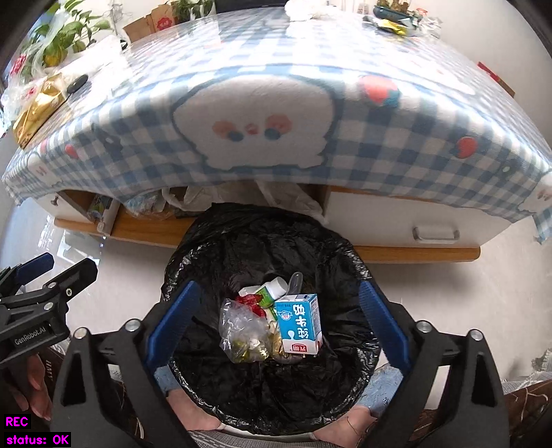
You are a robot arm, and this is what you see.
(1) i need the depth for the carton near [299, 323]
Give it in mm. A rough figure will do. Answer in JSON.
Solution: {"estimate_mm": 334}
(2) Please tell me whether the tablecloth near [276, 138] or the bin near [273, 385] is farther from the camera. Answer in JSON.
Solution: {"estimate": "bin"}
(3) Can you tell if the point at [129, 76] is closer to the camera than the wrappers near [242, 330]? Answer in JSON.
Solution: {"estimate": true}
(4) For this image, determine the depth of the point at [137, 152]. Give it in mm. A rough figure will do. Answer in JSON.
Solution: {"estimate_mm": 141}
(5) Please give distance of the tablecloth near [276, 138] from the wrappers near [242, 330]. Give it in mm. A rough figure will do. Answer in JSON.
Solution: {"estimate_mm": 327}
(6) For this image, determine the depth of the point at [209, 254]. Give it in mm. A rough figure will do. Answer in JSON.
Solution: {"estimate_mm": 277}
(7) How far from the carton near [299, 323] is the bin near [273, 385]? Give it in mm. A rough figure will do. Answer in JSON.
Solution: {"estimate_mm": 117}
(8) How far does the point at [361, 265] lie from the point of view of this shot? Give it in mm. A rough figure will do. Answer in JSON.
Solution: {"estimate_mm": 246}
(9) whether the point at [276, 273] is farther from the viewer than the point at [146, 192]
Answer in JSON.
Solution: {"estimate": true}
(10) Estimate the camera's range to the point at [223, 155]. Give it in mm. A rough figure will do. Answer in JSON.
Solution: {"estimate_mm": 145}
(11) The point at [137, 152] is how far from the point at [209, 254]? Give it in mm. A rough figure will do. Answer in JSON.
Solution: {"estimate_mm": 170}
